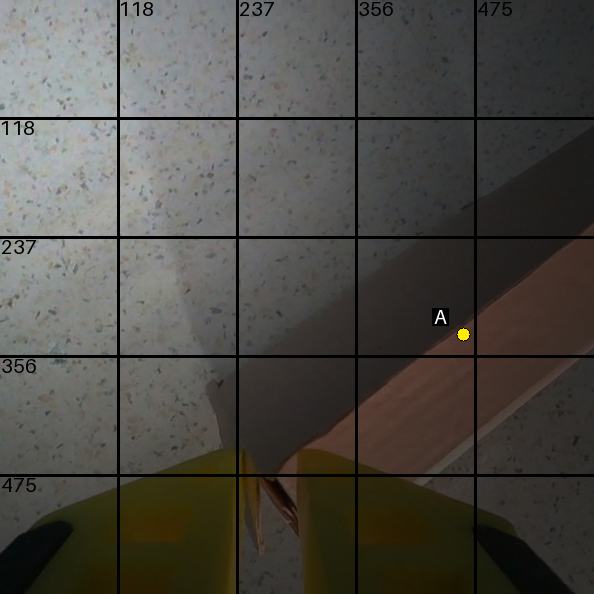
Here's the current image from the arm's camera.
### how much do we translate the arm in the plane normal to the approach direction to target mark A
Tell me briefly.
Approximately 1.8 inches right and 0.4 inches up.

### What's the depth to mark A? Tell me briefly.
About 4.6 inches from the camera.

